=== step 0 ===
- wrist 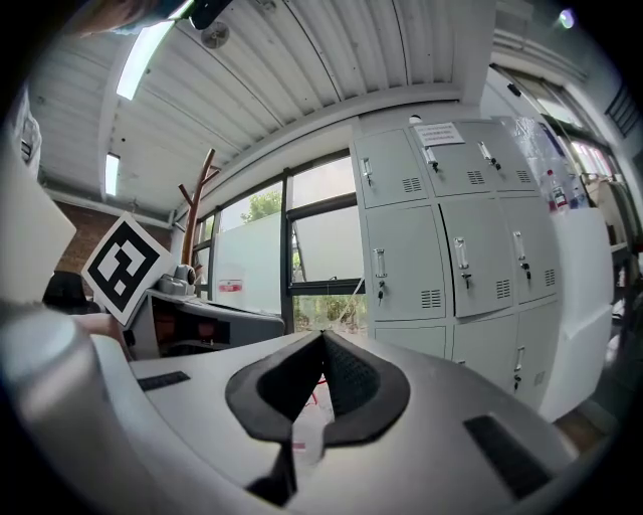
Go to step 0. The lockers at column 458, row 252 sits 0.43 m from the camera.
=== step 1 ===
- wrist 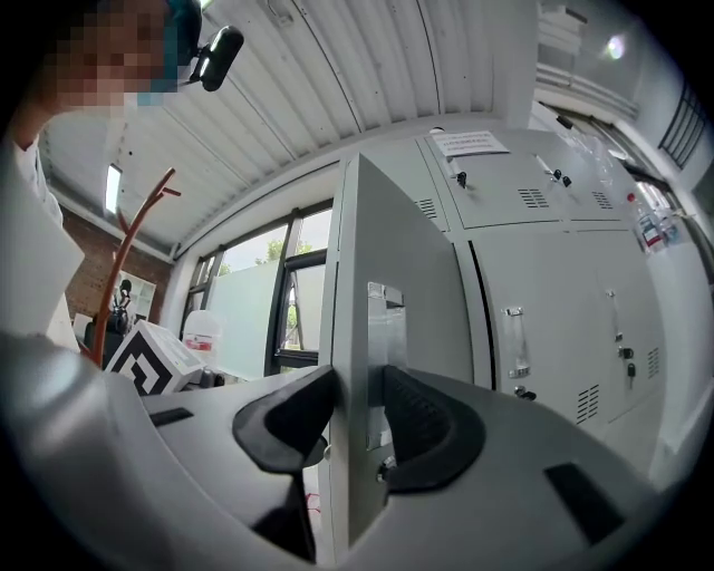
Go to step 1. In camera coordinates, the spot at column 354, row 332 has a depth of 0.10 m.
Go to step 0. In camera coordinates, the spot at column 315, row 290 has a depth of 1.43 m.
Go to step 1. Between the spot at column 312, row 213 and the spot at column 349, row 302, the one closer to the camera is the spot at column 349, row 302.
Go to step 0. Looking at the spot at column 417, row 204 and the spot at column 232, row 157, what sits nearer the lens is the spot at column 417, row 204.
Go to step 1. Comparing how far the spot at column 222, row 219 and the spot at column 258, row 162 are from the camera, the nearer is the spot at column 258, row 162.
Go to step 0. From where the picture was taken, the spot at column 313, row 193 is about 1.70 m away.
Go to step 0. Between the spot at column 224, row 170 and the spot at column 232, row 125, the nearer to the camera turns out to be the spot at column 232, row 125.
